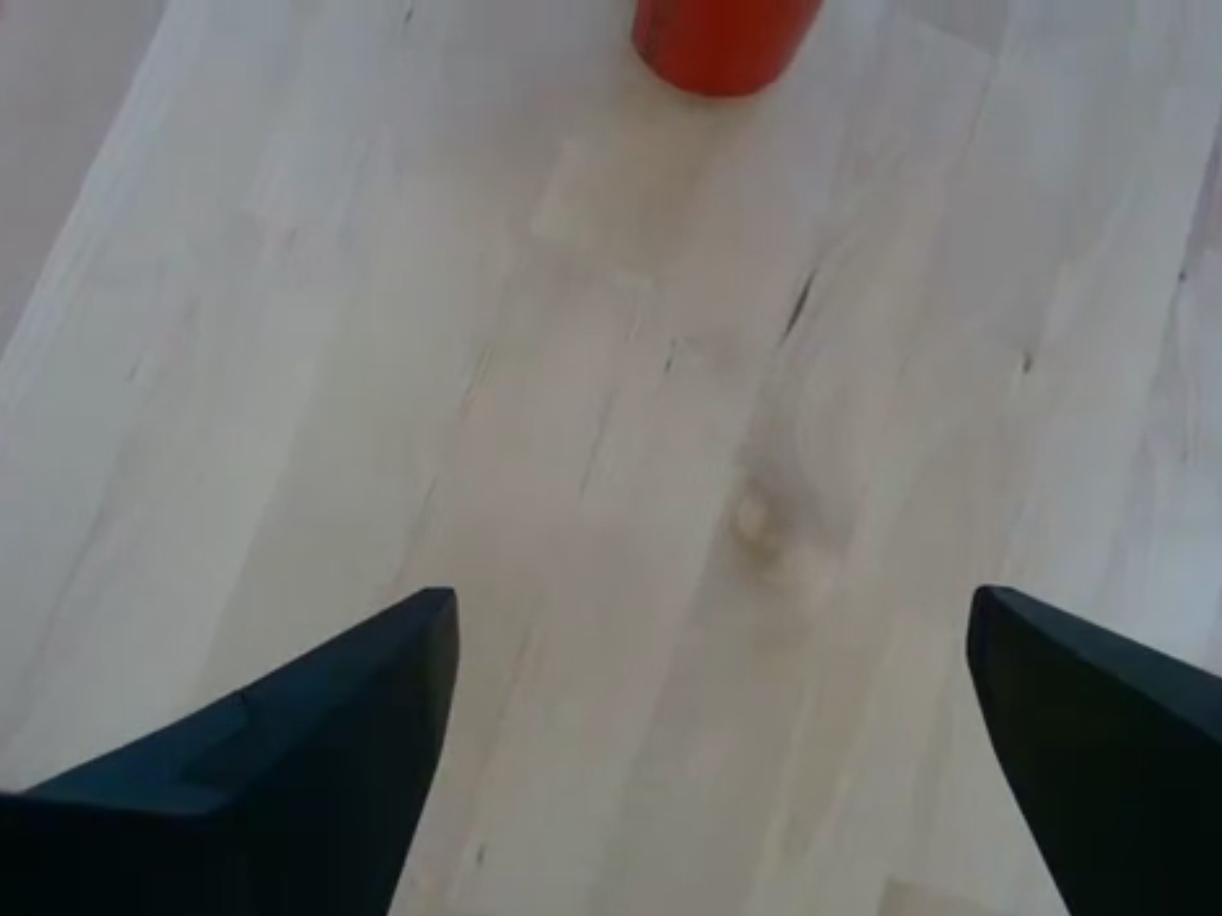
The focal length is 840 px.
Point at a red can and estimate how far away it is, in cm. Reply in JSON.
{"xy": [714, 42], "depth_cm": 27.3}
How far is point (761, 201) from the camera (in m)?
0.301
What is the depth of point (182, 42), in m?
0.280
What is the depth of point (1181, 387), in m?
0.315
